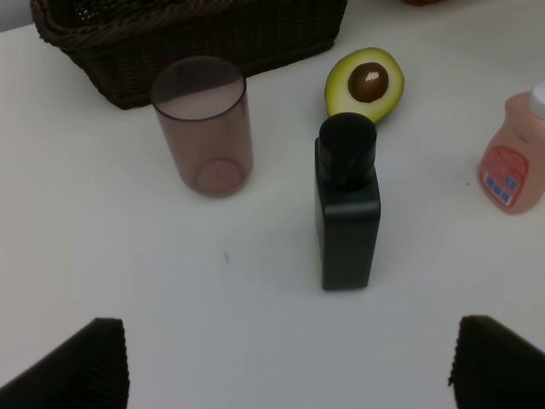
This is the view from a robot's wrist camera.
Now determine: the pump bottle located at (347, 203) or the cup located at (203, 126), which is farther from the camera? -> The farther one is the cup.
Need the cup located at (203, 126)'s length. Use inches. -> It measures roughly 4.4 inches.
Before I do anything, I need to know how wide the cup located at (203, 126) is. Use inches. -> I'd say 2.5 inches.
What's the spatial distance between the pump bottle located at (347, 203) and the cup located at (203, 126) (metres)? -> That's roughly 0.116 metres.
